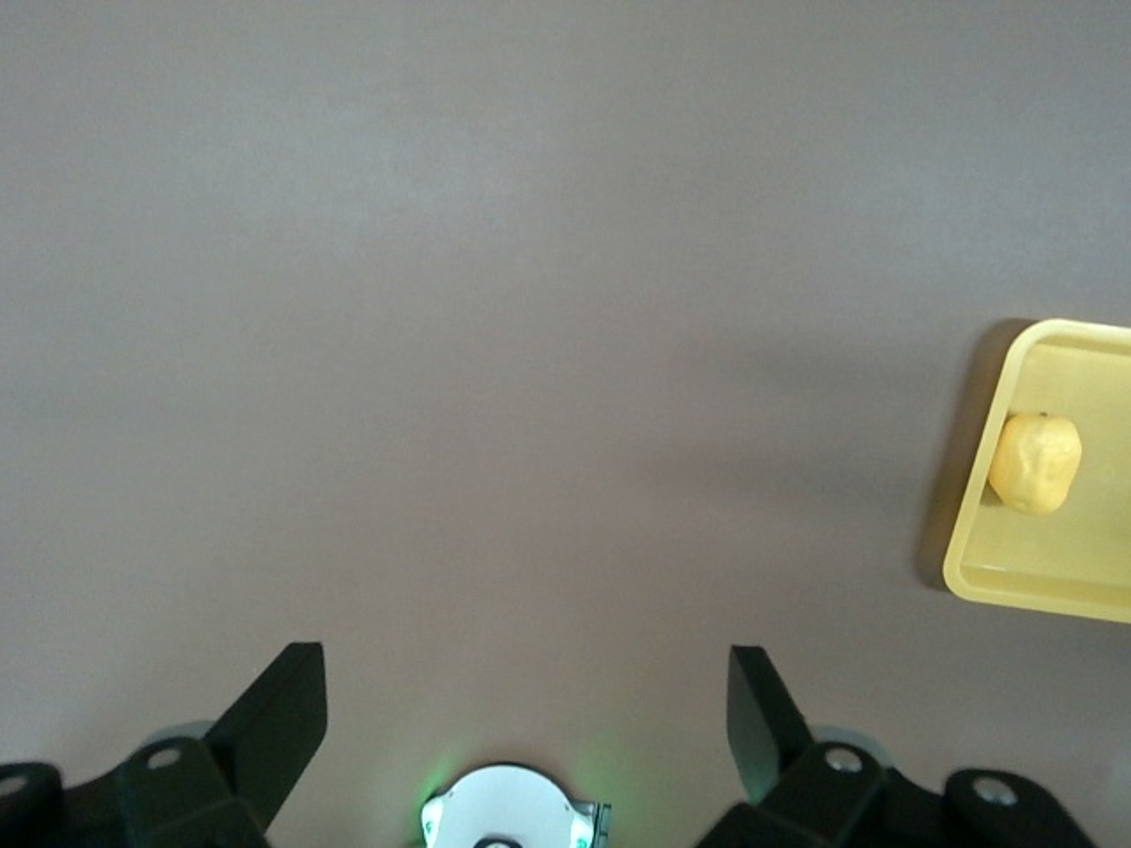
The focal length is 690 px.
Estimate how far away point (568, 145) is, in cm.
54.5
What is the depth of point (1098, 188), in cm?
52.4
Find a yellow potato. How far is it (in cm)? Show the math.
Location: (1034, 467)
Edges: (1019, 511), (1051, 415)
Size in the image = √((1051 - 1019)² + (511 - 415)²) = 101 px
Physical size ≈ 8.1 cm
Distance = focal length × physical size / size in the image = 690 × 8.1 / 101 = 55.3 cm
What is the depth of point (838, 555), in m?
0.61
